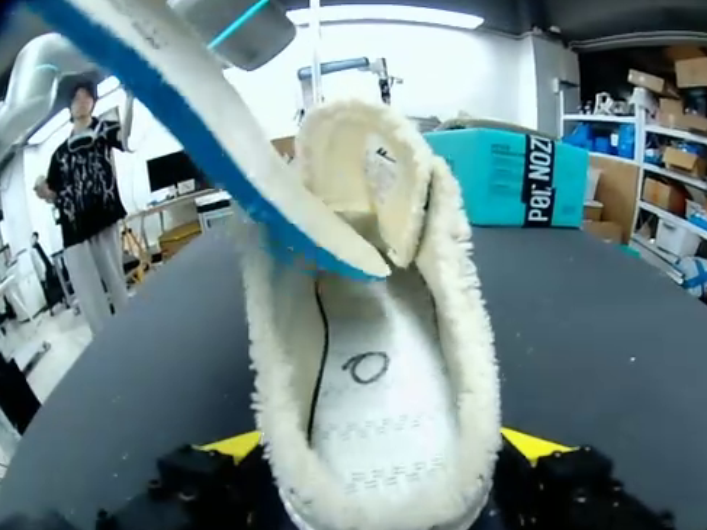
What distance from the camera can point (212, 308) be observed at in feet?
0.805

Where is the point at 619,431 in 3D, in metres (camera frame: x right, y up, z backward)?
(0.126, -0.073, -0.086)

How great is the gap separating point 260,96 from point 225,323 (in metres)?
3.225

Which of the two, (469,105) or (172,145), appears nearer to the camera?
(172,145)

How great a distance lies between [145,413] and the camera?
132 mm

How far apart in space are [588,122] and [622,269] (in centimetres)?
334.1

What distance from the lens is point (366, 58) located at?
1.494m

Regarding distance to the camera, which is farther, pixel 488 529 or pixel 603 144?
pixel 603 144

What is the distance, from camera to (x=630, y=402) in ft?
0.323

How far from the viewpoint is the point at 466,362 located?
69 mm

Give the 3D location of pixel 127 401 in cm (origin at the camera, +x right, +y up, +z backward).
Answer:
(-14.8, -7.7, -14.0)

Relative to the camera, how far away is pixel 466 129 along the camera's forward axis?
15.50 inches

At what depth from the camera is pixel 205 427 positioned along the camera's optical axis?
0.123 m

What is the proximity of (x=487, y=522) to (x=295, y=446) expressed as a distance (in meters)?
0.072

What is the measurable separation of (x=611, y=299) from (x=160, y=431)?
1.150 feet

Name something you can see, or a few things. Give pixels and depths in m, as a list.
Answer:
- fleecy tongue [385,185]: 0.109 m

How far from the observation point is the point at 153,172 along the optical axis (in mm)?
2391

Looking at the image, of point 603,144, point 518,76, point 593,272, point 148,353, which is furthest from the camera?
point 518,76
